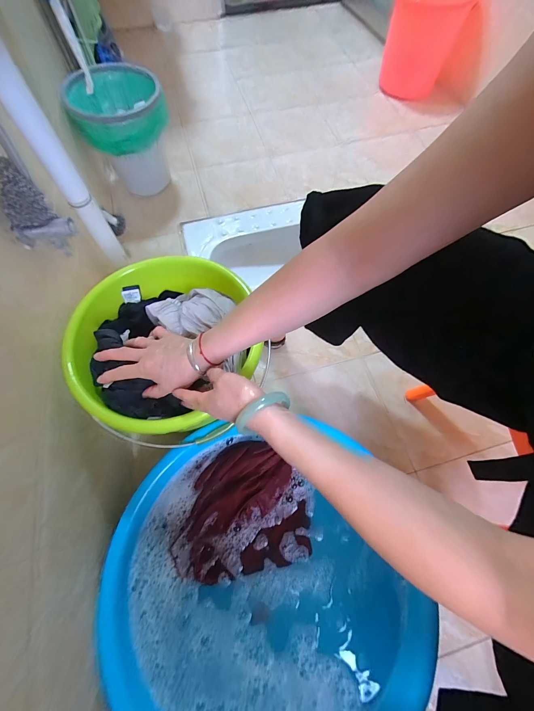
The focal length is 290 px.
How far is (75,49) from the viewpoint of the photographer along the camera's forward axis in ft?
2.13

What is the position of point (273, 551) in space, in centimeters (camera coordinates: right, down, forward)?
(1.1, 32.8, 48.1)

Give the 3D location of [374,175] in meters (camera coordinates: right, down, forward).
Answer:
(0.415, -0.696, 1.111)

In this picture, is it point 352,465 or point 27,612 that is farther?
point 27,612

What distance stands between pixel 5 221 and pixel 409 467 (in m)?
0.87

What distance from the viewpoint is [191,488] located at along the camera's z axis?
20.27 inches

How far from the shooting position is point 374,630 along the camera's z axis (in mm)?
431

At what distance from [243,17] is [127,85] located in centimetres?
106.1

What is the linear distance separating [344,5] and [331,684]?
2.67 metres

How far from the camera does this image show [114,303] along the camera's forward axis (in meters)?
0.53

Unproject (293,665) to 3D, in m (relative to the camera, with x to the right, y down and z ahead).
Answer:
(0.039, 0.453, 0.421)

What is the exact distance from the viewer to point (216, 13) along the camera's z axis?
140.0 cm

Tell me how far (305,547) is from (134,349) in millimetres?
426

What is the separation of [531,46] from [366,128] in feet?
4.16

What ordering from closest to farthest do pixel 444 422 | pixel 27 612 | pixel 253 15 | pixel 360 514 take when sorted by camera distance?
pixel 360 514, pixel 27 612, pixel 444 422, pixel 253 15

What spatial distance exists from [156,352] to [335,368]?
489 millimetres

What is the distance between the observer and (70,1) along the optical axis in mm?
784

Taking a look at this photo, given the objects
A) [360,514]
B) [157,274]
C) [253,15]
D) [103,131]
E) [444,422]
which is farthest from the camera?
[253,15]

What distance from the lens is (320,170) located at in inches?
42.40

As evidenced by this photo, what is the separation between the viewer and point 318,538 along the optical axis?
1.586ft

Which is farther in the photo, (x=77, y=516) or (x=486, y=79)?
(x=486, y=79)

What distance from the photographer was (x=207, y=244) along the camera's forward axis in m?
0.95

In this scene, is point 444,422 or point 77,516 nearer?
point 77,516
